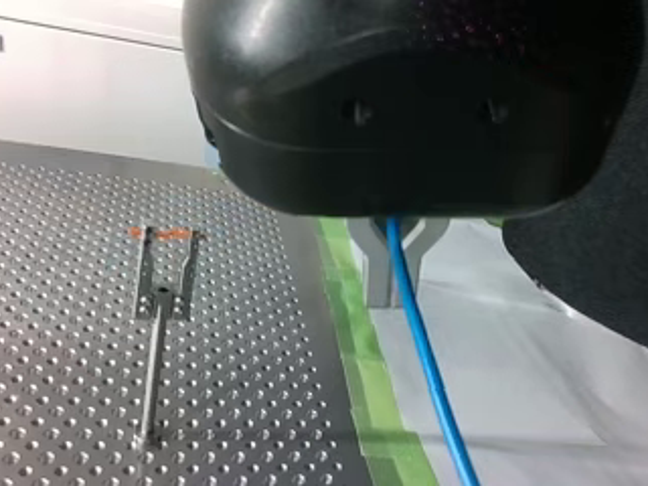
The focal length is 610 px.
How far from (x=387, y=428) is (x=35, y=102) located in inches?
38.55

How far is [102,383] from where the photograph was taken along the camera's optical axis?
0.45 m

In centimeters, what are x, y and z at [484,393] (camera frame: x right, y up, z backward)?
(14.6, -13.7, -55.2)

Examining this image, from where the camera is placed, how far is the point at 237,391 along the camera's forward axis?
476 millimetres

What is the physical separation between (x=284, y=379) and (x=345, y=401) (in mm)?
53

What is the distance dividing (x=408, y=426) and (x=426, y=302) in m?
0.20

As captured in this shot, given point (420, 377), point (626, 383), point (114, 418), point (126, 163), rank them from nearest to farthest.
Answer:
point (114, 418), point (420, 377), point (626, 383), point (126, 163)

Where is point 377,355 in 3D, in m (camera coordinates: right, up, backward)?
(0.049, -0.102, -0.553)

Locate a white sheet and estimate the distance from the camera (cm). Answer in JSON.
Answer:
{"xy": [539, 387], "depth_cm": 58.7}

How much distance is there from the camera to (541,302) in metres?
0.76

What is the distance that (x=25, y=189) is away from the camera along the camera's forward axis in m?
0.67

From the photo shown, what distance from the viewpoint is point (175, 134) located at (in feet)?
4.07

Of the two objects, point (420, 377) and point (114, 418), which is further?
point (420, 377)

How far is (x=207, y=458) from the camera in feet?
1.38

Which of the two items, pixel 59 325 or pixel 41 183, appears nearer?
pixel 59 325

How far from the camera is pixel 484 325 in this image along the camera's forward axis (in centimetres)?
66.7

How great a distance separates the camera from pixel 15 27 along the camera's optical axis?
3.607 feet

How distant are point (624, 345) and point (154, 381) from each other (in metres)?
0.55
